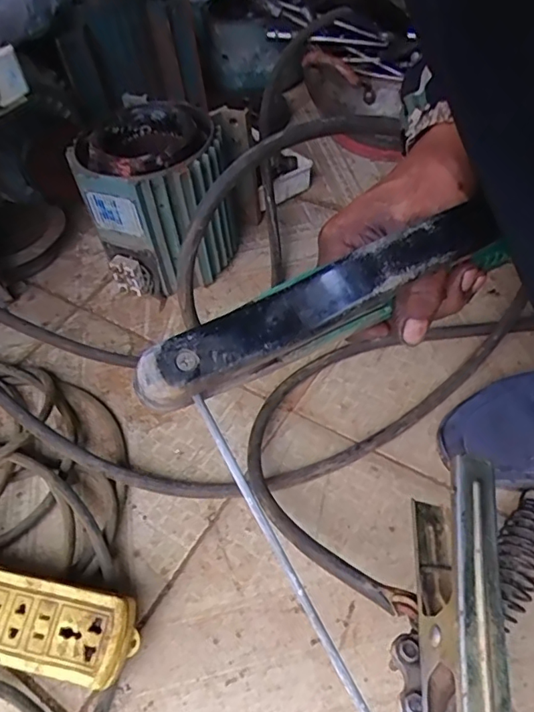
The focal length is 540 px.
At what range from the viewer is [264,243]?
721 mm

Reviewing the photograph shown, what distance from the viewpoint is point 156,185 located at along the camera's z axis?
22.22 inches

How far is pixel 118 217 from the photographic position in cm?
60.5

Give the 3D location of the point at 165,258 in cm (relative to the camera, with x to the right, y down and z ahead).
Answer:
(-11.9, -11.4, 62.7)

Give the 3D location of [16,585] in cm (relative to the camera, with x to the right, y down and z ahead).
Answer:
(-19.1, 17.5, 40.9)

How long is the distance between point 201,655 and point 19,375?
1.162 ft

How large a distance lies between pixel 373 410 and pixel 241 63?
2.317ft

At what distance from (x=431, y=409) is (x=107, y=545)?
0.32 meters

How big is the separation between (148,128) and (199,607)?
1.825 ft

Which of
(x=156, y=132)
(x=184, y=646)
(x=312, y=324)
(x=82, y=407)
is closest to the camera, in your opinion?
(x=312, y=324)

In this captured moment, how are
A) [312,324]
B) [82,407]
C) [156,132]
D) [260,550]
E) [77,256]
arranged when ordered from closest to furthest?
[312,324] → [260,550] → [82,407] → [156,132] → [77,256]

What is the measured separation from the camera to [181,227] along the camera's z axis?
1.989 feet

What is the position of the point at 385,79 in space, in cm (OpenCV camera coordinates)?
(15.4, -35.8, 69.5)

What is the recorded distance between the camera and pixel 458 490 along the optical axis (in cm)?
29.5

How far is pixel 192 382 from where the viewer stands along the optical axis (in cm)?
23.1

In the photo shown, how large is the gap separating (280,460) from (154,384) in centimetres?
30.2

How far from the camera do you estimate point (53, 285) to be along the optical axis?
721mm

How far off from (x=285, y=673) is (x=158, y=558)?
13.9 cm

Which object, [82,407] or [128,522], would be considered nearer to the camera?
[128,522]

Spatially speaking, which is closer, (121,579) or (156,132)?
(121,579)

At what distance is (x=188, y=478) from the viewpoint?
0.50 m

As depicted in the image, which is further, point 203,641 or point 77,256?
point 77,256

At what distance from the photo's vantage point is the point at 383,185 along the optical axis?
30.9 cm
